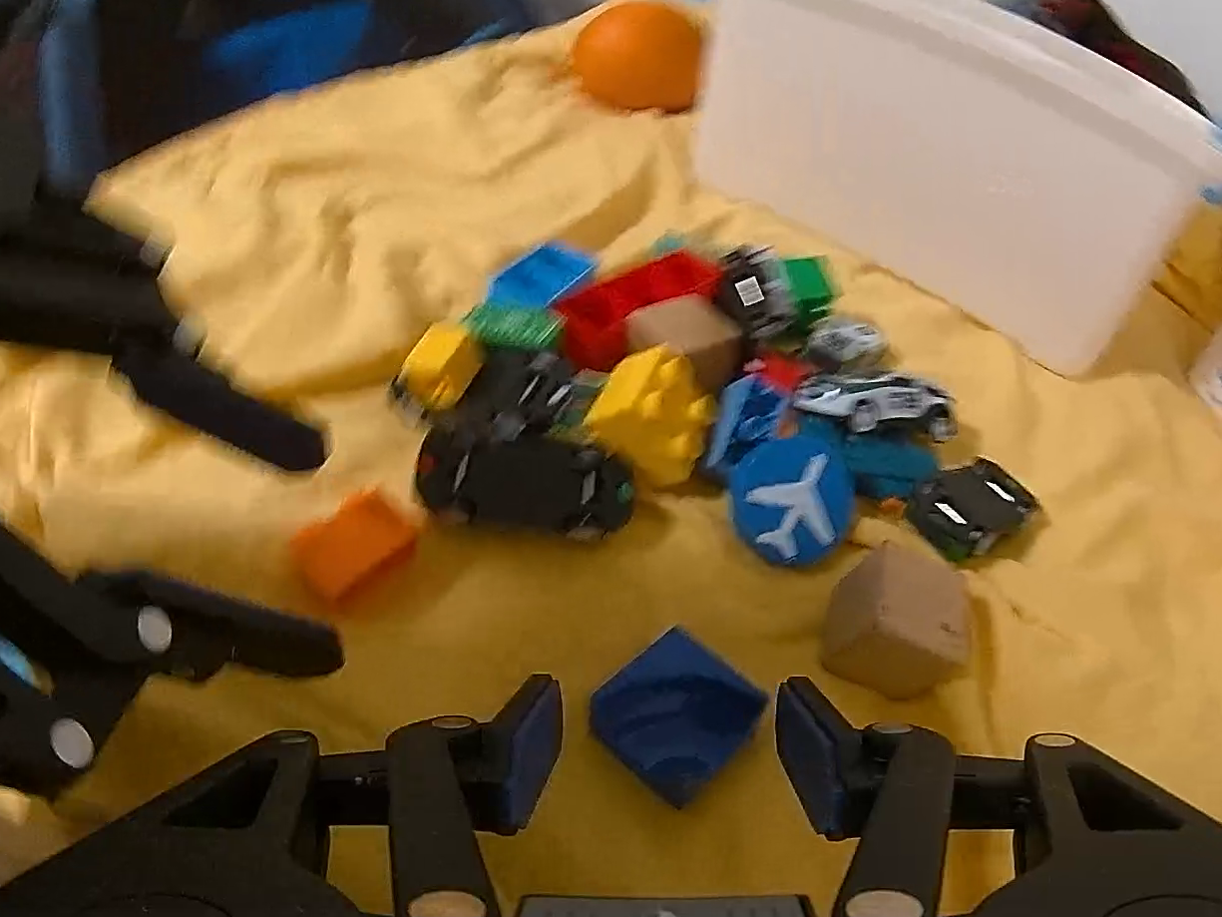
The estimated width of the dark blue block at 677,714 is 3.4cm.
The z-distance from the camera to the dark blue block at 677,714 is 17.3cm.
